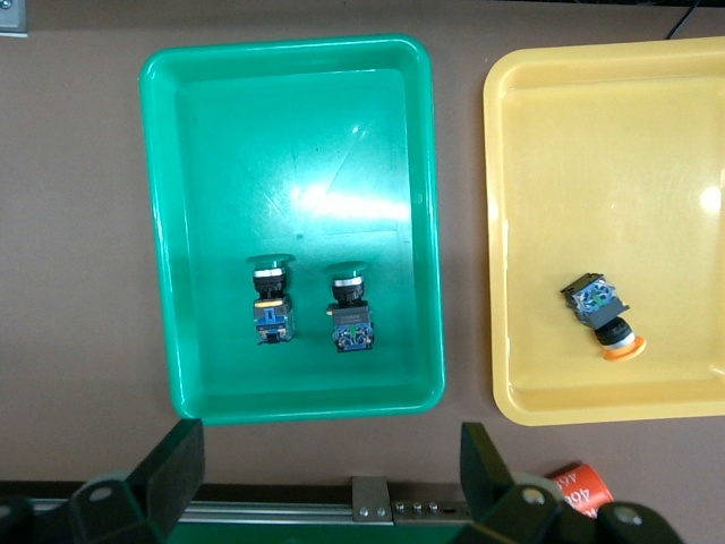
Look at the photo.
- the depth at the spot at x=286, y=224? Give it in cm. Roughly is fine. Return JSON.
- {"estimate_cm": 41}
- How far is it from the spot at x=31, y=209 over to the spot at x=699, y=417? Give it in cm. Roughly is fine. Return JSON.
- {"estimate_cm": 67}
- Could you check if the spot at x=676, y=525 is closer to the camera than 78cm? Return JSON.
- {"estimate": true}
